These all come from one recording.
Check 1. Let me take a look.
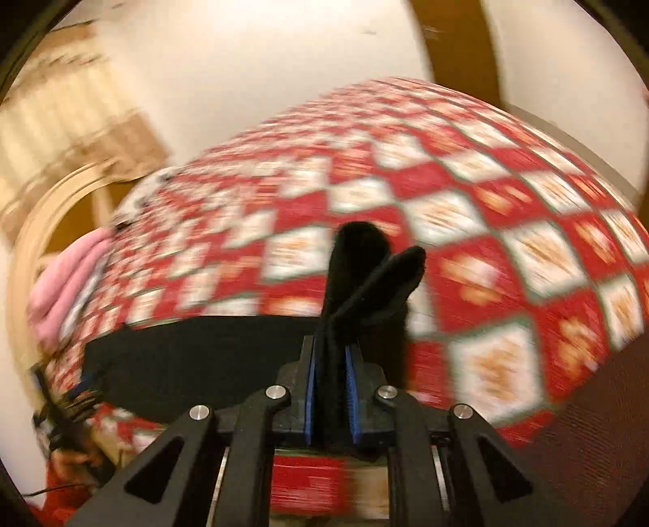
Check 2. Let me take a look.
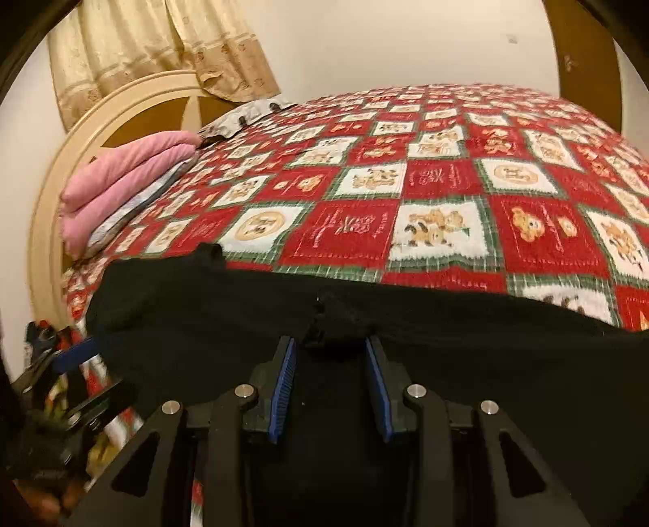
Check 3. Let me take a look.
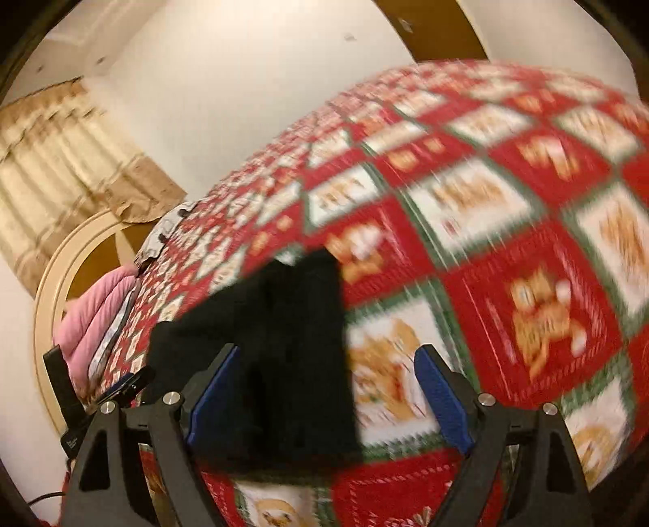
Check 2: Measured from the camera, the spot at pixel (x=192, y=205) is 383 millimetres away.
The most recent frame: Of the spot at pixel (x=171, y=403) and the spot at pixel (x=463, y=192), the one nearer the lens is the spot at pixel (x=171, y=403).
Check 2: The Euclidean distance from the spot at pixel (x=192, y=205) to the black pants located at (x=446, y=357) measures 440 millimetres.
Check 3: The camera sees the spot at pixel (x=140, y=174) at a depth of 1433 millimetres.
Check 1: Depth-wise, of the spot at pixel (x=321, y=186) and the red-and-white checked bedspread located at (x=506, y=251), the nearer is the red-and-white checked bedspread located at (x=506, y=251).
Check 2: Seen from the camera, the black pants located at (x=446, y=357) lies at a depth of 102 millimetres.
